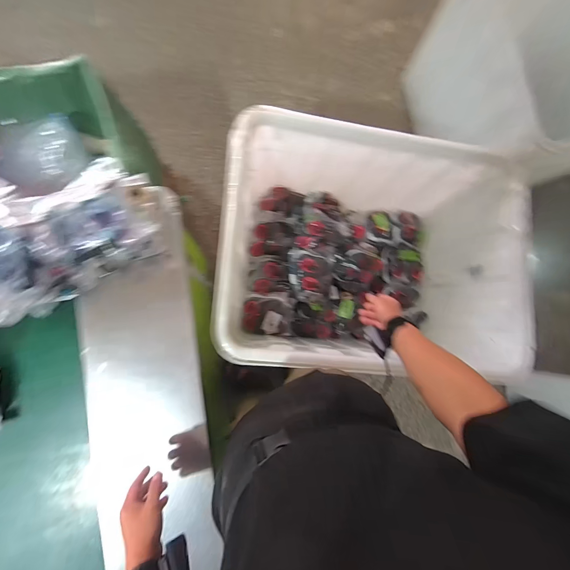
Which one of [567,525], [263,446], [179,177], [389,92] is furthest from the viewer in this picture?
[389,92]

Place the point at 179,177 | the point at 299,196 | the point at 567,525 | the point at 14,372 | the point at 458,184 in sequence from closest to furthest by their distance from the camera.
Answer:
the point at 567,525 → the point at 14,372 → the point at 458,184 → the point at 299,196 → the point at 179,177

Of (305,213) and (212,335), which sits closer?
(212,335)

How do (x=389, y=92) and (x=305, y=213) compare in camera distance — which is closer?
(x=305, y=213)

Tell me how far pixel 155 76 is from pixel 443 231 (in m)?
1.650

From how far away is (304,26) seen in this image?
1.635 meters

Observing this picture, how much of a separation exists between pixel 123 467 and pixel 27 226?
54.0cm

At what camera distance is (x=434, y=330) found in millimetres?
1267

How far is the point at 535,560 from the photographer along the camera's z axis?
0.213 meters

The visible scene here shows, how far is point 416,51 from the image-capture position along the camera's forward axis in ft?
4.703

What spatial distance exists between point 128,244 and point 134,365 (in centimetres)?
29.5

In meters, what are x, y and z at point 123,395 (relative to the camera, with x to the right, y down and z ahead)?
(-0.376, 0.258, 0.646)

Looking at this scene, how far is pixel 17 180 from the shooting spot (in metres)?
0.966

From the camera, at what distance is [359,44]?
1658mm

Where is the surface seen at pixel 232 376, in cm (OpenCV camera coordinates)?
(-24.2, 42.4, 127.7)

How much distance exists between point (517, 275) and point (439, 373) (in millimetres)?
659

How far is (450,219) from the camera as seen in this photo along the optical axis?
3.506 feet

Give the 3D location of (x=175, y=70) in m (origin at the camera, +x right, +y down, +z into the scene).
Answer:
(-0.595, -1.171, 1.508)

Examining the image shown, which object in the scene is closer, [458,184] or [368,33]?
[458,184]

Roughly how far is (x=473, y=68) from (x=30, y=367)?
1864 millimetres

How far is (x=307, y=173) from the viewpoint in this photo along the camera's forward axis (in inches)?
42.87

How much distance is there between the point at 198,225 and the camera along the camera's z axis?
4.720 ft

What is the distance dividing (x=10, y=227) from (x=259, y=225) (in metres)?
0.749
